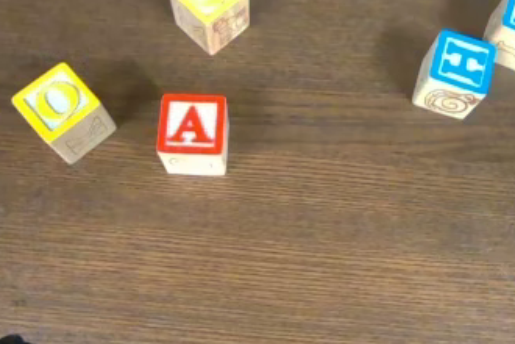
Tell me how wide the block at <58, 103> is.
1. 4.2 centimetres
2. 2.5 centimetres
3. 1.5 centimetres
1. 4.2 centimetres
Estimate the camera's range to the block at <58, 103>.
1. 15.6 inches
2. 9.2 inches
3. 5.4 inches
2. 9.2 inches
